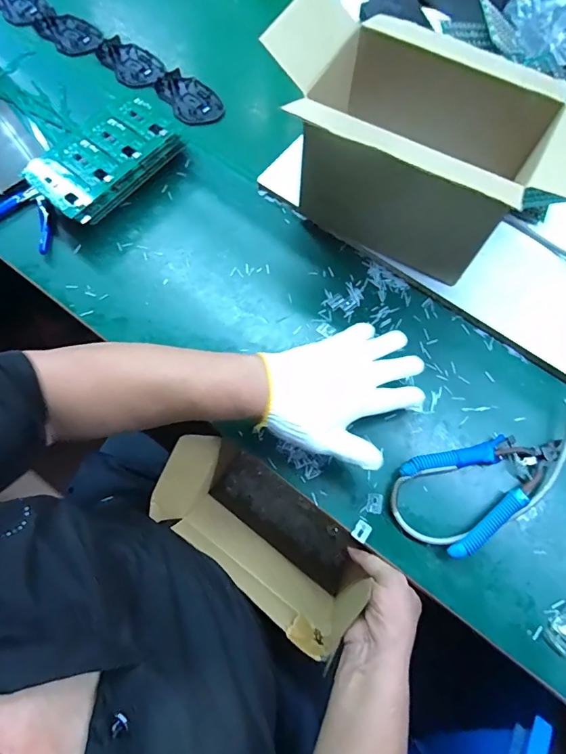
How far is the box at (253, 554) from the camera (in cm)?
54.8
